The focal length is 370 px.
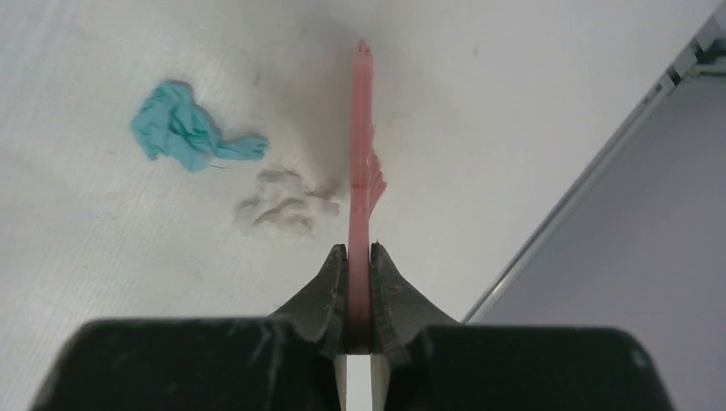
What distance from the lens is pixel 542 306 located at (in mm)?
405

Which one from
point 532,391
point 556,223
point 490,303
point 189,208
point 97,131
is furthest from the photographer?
point 490,303

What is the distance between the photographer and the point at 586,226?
39.8cm

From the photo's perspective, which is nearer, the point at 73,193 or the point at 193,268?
the point at 73,193

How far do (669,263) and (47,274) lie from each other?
0.52 metres

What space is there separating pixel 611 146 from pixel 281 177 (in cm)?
32.1

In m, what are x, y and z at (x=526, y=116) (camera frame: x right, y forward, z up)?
(0.139, 0.314, 0.079)

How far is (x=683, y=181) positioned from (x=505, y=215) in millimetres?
181

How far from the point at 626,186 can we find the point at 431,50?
10.73 inches

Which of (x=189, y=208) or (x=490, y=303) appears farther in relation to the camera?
(x=490, y=303)

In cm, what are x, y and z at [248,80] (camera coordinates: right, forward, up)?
(-7.7, 24.7, 8.6)

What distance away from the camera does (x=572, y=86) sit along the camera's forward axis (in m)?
0.32

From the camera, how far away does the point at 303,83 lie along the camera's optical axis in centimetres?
25.6

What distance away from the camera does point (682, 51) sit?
334 mm

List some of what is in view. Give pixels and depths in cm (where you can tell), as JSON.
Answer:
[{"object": "pink hand brush", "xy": [360, 146]}, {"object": "teal scrap", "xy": [185, 131], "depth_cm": 24.1}, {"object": "white scrap", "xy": [282, 204], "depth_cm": 28.7}]

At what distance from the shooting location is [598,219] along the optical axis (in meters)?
0.39

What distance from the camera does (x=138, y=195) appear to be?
0.26m

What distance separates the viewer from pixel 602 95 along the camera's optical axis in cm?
32.6
